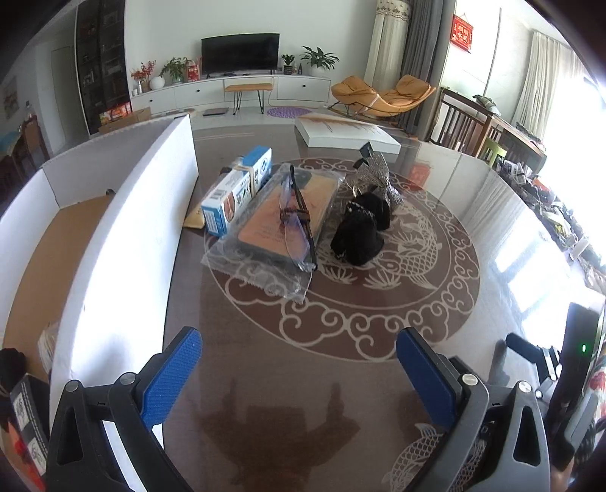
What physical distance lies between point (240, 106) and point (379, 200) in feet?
8.632

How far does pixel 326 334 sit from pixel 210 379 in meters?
0.102

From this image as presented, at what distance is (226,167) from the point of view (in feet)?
1.033

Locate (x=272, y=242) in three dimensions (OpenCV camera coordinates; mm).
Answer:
(-25, -19, 228)

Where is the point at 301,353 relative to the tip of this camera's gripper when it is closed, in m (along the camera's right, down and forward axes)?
(0.003, 0.038, 0.046)

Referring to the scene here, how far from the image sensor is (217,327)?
0.183m

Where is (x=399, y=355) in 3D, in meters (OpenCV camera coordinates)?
(0.052, 0.048, 0.105)

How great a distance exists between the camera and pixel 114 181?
0.844 ft

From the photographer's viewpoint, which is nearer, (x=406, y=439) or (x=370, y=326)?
(x=406, y=439)

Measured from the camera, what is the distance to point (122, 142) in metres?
0.223

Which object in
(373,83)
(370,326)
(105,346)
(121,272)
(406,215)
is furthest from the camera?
(373,83)

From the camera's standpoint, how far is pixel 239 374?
0.527ft

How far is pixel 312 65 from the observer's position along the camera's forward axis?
196.2 centimetres

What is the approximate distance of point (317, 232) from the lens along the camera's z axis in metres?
0.247

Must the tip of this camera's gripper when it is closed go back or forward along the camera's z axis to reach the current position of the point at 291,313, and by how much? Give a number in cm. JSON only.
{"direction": "forward", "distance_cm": 6.7}

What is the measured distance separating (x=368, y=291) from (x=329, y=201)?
0.408 ft

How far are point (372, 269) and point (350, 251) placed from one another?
0.035 metres

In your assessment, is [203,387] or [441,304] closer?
[203,387]

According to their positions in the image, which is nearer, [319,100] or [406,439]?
[406,439]

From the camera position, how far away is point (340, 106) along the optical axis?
6.536 ft

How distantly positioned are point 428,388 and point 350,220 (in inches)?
6.74

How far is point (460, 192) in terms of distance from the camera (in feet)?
1.248

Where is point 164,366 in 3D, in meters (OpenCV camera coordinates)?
(-0.052, 0.041, 0.073)

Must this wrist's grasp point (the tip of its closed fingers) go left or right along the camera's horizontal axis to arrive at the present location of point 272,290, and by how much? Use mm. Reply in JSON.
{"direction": "left", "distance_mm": 23}

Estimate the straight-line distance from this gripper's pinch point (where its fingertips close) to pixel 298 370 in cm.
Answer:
6.2

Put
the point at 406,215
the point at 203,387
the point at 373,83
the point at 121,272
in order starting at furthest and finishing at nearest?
the point at 373,83
the point at 406,215
the point at 203,387
the point at 121,272

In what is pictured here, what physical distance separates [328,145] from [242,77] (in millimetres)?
2415
